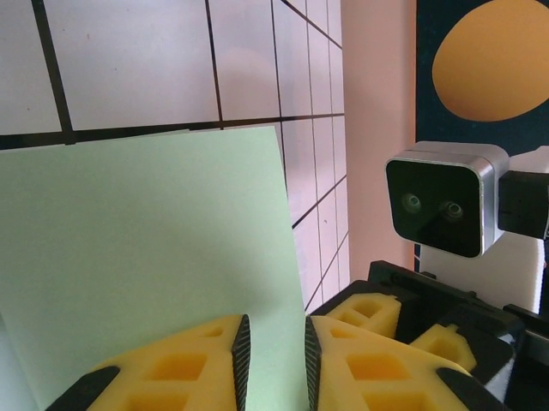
Operator: Which is the closer of the two, the spot at pixel [292, 44] or the spot at pixel [131, 134]? Return JSON.
Robot: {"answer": "spot at pixel [131, 134]"}
Operator: How much distance separates the camera from the spot at pixel [351, 18] (m)? Roughly is fine. Return JSON.
Robot: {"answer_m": 0.57}
Operator: Let me know the depth of the spot at pixel [213, 58]. (Unit: m) Roughly is fine. Return JSON.
Robot: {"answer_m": 0.19}
Operator: camera to the spot at pixel [413, 16] distance pls
(Unit: m) Roughly is fine. Return JSON.
Robot: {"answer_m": 0.54}
Operator: How far off is the spot at pixel [523, 147] from whoever took this picture (m)? Roughly is fine. Return JSON.
Robot: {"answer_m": 0.54}
Operator: From where this photo was taken, how far away is the spot at pixel [467, 108] (m)? Roughly is fine. Return JSON.
Robot: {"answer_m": 0.55}
